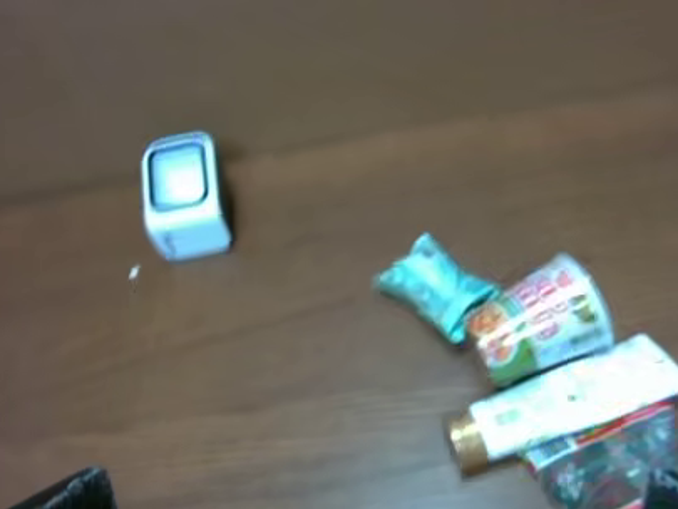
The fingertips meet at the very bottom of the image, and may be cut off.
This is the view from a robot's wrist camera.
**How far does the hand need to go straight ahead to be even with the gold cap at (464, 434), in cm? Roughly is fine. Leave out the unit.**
30

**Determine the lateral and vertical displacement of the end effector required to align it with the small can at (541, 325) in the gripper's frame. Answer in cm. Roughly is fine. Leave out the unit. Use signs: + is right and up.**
(14, -14)

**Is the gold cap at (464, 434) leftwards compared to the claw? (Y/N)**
N.

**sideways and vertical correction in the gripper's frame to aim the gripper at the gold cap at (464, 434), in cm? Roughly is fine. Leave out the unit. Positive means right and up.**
(7, -23)

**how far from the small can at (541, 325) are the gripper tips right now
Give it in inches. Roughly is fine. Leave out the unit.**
15

